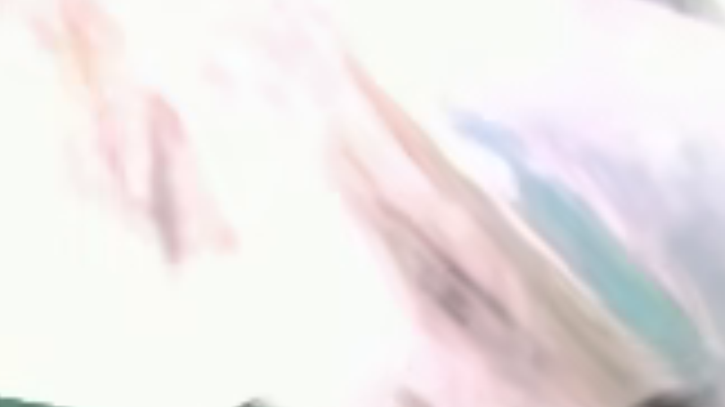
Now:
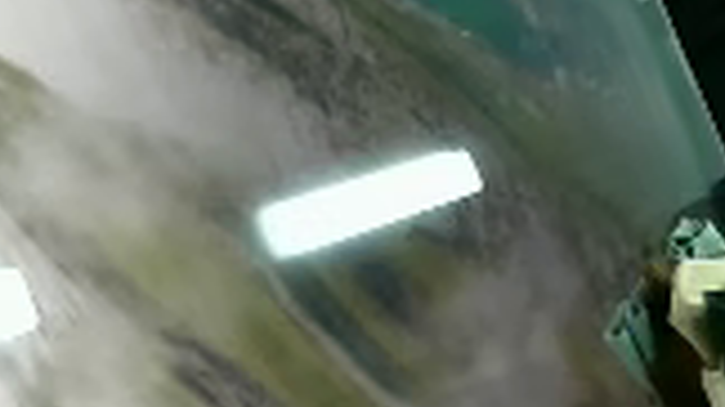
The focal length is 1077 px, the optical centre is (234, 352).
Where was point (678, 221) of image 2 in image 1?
out of view
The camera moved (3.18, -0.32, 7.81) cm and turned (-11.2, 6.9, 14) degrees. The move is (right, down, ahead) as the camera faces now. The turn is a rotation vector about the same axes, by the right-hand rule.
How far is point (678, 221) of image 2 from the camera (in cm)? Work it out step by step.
Match in image 1: out of view, so can't triangulate
Depth by eye ≈ 102.4 cm
